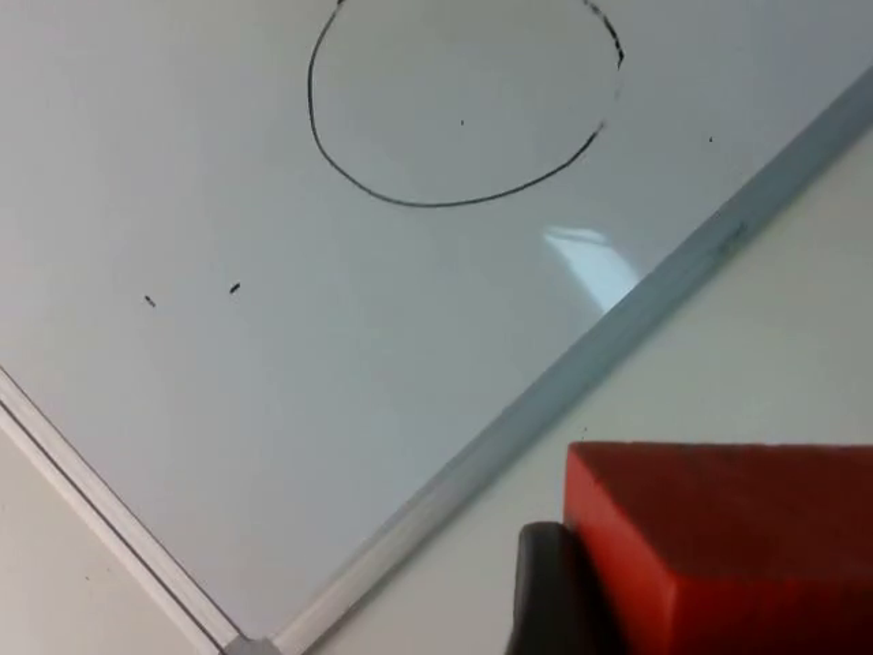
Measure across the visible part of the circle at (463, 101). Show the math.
Actual size ~ 13.9 cm
Endpoints: (314, 101), (611, 101)
Size in pixels = 611 - 314 = 297 px
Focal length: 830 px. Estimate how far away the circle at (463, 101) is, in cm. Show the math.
Distance = focal length * actual size / size in pixels = 830 * 13.9 / 297 = 38.8 cm
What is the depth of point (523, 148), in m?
0.39
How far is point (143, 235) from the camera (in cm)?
38.1
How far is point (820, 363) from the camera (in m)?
0.39
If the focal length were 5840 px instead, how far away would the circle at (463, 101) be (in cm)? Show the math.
Distance = focal length * actual size / size in pixels = 5840 * 13.9 / 297 = 273.3 cm
